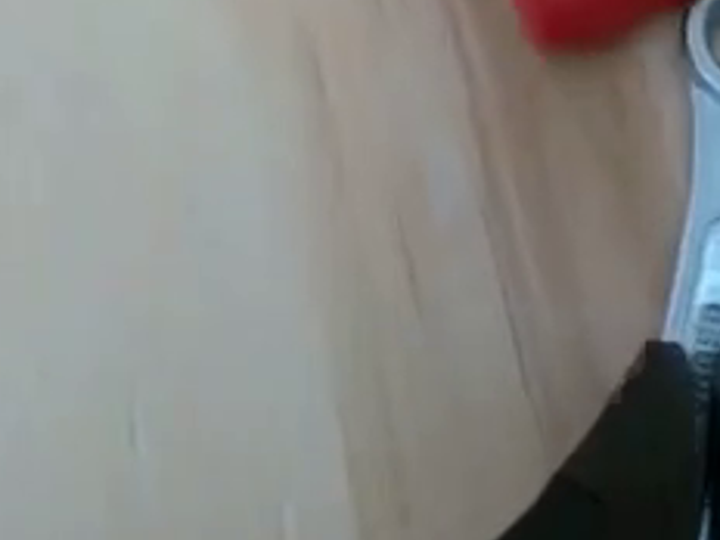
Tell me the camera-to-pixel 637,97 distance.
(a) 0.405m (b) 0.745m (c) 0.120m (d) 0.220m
c
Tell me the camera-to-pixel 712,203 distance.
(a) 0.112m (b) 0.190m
a
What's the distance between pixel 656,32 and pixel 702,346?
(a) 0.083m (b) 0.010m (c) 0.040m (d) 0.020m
c
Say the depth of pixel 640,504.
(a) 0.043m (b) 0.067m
b
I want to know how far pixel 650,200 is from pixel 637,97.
0.013m
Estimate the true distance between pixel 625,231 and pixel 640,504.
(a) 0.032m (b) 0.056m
b
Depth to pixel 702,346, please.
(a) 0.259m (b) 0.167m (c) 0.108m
c
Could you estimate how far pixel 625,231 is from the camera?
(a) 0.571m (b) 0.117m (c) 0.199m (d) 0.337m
b
